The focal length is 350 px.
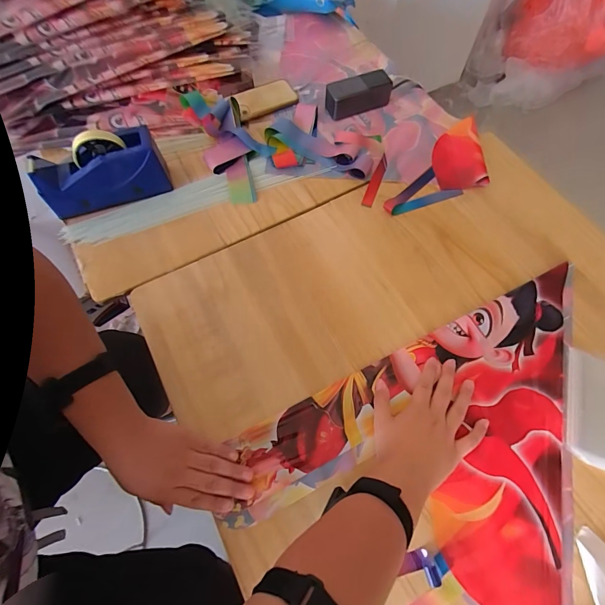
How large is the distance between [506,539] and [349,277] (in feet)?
1.324

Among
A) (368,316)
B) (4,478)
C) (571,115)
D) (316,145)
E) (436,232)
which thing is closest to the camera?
(4,478)

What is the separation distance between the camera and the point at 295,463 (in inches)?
18.24

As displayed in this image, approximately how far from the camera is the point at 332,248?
60.7 cm

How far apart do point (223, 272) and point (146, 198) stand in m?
0.215

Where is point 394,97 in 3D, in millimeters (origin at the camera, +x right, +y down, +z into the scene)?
(196, -438, 745)

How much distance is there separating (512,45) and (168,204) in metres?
1.599

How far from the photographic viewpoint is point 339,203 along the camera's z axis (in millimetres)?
643

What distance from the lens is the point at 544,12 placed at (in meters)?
1.306

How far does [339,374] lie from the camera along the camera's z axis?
0.508 meters

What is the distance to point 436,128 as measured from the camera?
0.713 m

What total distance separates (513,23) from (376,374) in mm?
1667

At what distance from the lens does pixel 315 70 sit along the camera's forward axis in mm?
791

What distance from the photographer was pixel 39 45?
2.137ft

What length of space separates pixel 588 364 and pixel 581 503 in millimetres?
185

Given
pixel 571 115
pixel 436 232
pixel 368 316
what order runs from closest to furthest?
1. pixel 368 316
2. pixel 436 232
3. pixel 571 115

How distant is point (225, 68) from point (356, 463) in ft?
2.547

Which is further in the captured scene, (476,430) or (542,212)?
(542,212)

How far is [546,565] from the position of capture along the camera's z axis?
415mm

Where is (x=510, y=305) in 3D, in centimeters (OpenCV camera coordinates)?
(32.4, 0.5, 54.3)

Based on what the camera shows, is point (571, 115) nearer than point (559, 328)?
No

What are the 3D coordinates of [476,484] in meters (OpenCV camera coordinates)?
(0.225, 0.235, 0.450)

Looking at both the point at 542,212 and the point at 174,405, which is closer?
the point at 174,405
